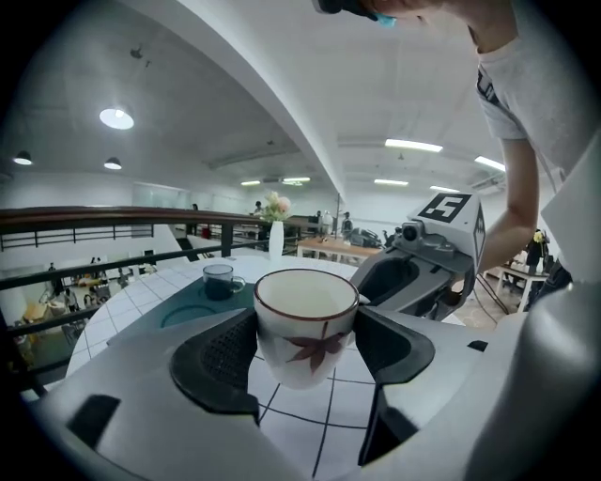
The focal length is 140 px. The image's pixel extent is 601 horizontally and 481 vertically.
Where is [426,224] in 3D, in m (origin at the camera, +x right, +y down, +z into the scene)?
(0.142, -0.018, 0.135)

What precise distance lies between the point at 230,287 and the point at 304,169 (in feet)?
18.37

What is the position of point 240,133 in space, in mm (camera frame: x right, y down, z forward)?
(-1687, -2814, 3073)

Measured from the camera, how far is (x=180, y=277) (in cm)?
37.4

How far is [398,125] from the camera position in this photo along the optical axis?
7.930 feet

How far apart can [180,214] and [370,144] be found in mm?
4411

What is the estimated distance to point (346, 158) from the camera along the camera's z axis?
4290mm

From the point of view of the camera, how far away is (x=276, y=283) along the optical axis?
9.5cm

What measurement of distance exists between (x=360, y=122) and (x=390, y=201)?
3.74 metres

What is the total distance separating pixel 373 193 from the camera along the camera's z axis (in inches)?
222.12

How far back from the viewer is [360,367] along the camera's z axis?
16.6 centimetres

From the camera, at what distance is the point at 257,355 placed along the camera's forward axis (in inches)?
7.02

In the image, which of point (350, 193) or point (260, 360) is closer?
point (260, 360)

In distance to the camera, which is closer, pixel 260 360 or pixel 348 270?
pixel 260 360

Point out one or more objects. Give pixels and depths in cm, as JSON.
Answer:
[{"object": "white ceramic cup", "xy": [306, 324], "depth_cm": 6.5}]

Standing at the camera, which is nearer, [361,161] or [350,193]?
[361,161]

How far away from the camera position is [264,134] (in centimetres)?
317.4

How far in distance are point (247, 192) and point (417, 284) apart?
6856 mm
